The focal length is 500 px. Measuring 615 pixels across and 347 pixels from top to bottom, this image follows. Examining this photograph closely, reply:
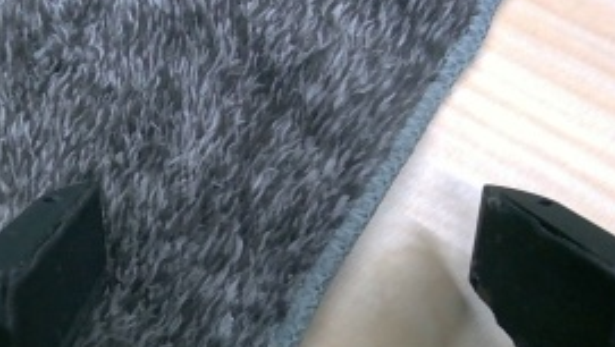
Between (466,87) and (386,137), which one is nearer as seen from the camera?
(386,137)

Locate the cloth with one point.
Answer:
[139, 53]

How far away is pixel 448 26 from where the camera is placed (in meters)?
0.12

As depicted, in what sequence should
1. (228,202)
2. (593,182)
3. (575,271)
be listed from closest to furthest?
(575,271), (228,202), (593,182)

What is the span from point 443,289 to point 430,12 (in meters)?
0.06

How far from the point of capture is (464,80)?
0.13m

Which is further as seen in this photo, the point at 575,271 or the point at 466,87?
the point at 466,87

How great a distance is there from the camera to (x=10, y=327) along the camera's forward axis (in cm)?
5.7

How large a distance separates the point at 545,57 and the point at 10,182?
0.426ft

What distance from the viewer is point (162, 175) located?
0.09 m

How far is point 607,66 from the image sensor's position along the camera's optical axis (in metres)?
0.14

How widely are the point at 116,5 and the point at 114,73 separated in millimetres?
18

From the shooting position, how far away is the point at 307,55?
104 millimetres

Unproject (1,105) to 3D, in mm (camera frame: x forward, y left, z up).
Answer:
(94, 62, 14)

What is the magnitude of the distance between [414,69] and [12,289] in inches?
3.39

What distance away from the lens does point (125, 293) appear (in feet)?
0.28

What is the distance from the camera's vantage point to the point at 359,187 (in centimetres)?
9.8

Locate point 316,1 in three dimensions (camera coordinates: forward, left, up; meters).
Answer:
(0.110, -0.002, 0.038)
